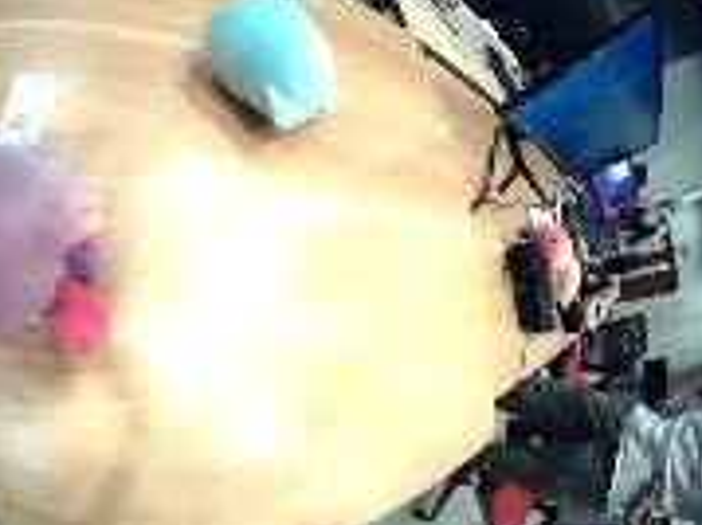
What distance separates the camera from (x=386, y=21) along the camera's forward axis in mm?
456

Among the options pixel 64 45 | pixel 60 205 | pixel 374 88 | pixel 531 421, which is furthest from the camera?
pixel 531 421

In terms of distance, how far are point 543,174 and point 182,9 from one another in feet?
3.935

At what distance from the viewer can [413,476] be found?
0.962ft

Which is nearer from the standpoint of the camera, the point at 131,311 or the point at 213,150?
the point at 131,311

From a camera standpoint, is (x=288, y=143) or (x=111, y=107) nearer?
(x=111, y=107)

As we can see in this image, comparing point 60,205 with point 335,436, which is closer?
point 60,205

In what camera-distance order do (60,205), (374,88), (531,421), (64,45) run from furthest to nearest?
(531,421) > (374,88) > (64,45) > (60,205)

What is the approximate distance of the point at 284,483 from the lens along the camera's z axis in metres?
0.207

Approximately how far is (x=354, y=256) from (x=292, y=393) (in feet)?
0.452

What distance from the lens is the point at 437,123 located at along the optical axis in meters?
0.456

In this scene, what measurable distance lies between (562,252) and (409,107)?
53.3 centimetres

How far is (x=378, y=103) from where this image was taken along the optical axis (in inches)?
14.49

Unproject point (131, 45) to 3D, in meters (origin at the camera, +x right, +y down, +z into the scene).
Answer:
(-0.195, -0.198, 0.176)

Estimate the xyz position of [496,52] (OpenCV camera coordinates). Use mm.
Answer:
(647, -849, 1001)

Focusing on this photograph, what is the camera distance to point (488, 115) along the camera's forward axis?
0.762 m

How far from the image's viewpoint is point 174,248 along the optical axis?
188mm

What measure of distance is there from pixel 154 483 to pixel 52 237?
0.586 feet

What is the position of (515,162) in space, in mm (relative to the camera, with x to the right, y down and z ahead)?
(490, -277, 783)

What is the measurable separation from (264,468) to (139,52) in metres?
0.375

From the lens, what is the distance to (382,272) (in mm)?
309

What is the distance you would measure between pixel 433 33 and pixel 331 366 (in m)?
0.875

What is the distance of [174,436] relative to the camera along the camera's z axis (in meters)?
0.165
